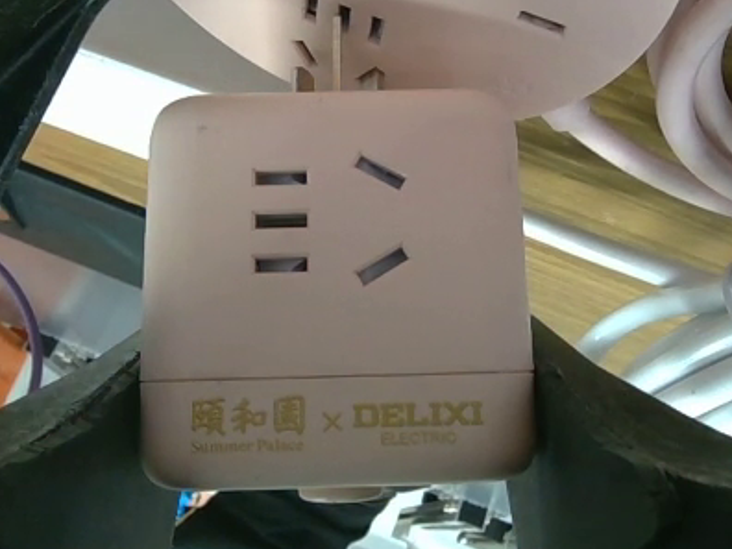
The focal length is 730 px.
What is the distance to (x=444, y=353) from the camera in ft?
0.36

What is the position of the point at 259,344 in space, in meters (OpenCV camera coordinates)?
(-0.016, 0.010, 0.109)

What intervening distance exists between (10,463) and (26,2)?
0.07 m

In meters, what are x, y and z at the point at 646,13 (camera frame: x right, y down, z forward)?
(0.043, -0.040, 0.108)

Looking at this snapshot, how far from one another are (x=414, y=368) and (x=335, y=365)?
12mm

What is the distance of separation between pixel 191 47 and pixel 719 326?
0.15 meters

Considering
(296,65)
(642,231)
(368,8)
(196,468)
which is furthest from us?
(642,231)

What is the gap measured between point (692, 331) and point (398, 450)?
0.09 meters

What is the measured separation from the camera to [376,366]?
0.11 metres

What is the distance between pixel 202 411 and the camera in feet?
0.35

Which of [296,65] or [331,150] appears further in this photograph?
[296,65]

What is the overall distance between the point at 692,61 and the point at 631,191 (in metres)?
0.06

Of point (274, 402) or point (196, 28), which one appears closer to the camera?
point (274, 402)

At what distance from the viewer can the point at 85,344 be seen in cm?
87.9

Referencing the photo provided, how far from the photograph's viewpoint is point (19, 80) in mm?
121

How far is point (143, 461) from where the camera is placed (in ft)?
0.36

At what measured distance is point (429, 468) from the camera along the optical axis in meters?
0.11

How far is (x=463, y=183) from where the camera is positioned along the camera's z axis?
0.11m

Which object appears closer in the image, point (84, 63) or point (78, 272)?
point (84, 63)

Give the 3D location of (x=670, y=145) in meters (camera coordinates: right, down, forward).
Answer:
(0.072, -0.031, 0.171)

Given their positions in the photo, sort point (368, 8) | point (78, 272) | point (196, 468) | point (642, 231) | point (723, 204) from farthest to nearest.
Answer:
1. point (78, 272)
2. point (642, 231)
3. point (723, 204)
4. point (368, 8)
5. point (196, 468)

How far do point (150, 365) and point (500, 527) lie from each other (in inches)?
41.70

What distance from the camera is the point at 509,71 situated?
0.13 m
